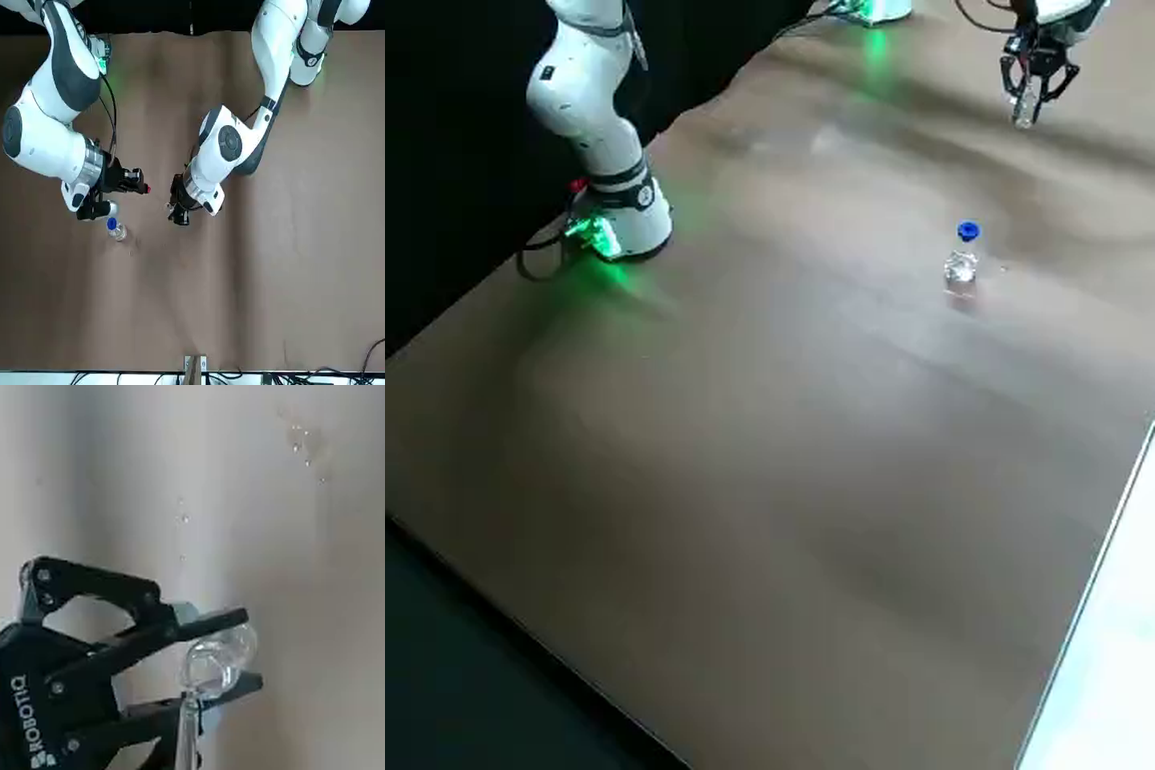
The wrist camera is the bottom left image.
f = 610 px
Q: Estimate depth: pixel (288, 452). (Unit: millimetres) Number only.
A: 471
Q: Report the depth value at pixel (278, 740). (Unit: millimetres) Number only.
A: 518
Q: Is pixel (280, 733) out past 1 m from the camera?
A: no
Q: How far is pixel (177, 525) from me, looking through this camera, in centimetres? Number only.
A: 53.8
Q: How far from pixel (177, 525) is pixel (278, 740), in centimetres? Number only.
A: 20.8
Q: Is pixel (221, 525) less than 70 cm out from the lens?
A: yes
